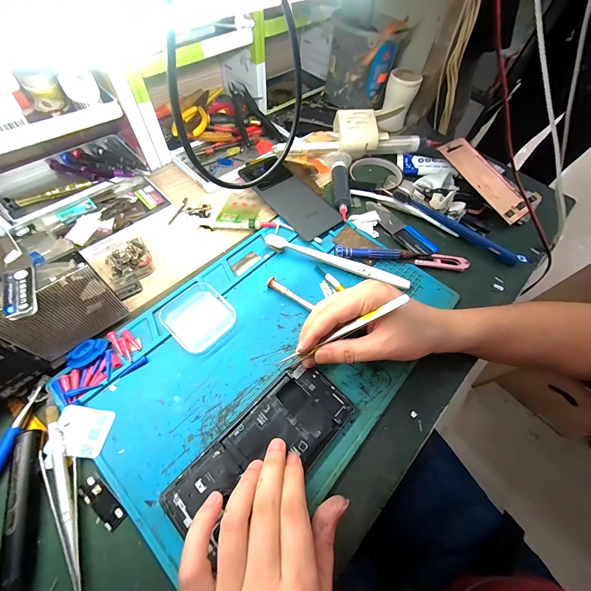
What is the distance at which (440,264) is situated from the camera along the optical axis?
353mm

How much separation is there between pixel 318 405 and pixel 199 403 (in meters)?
0.112

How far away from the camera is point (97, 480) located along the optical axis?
22.3 centimetres

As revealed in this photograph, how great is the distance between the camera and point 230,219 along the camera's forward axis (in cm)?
36.1

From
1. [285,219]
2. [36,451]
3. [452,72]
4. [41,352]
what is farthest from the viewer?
[452,72]

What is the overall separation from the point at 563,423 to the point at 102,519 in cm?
137.3

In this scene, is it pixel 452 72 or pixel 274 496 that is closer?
pixel 274 496

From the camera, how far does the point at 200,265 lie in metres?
0.344

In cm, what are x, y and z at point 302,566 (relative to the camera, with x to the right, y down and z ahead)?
(0.4, 16.1, 16.3)

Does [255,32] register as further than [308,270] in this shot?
Yes

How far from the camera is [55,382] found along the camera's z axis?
9.96 inches

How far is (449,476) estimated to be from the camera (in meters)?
0.448

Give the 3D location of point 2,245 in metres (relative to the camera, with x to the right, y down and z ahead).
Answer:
(-0.356, -0.060, 0.333)

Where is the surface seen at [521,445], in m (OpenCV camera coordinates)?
(0.808, 0.537, 0.980)

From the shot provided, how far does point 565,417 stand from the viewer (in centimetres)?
96.8

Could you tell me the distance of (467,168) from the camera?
0.429m

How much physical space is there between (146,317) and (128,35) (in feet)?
1.084

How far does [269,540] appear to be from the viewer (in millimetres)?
171

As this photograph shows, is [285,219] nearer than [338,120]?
Yes

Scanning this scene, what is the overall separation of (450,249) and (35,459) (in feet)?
1.616

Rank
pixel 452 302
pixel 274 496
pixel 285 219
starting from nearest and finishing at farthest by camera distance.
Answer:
pixel 274 496
pixel 452 302
pixel 285 219

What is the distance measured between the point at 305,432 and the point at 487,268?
31.7cm

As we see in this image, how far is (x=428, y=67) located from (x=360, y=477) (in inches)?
24.68
